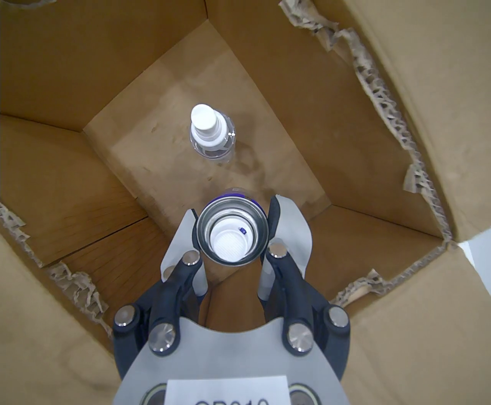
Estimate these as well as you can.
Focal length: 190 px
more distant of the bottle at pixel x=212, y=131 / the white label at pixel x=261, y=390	The bottle.
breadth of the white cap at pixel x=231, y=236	2.2 cm.
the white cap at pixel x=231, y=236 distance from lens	9.6 cm.
